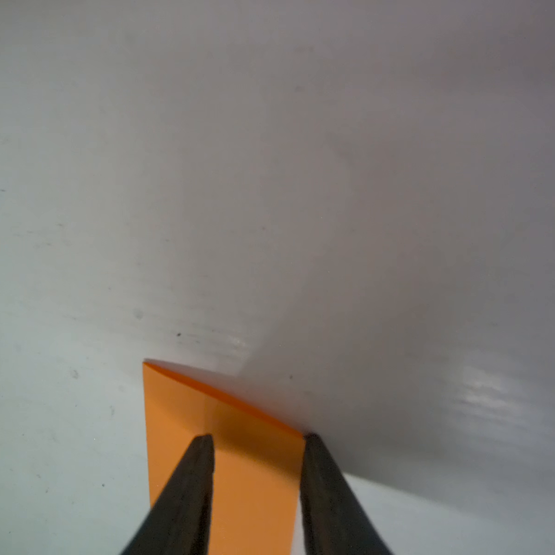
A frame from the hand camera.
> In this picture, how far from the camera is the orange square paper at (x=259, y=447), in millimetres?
99 mm.
